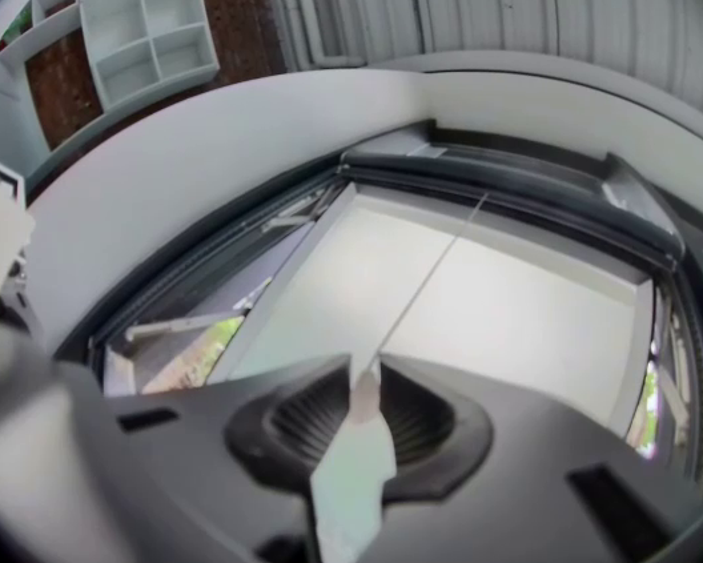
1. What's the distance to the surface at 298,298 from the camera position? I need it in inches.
20.4 inches
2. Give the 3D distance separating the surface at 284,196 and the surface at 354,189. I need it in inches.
9.1 inches
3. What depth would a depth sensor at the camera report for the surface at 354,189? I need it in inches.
22.7 inches
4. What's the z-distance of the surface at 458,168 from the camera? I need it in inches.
13.3 inches
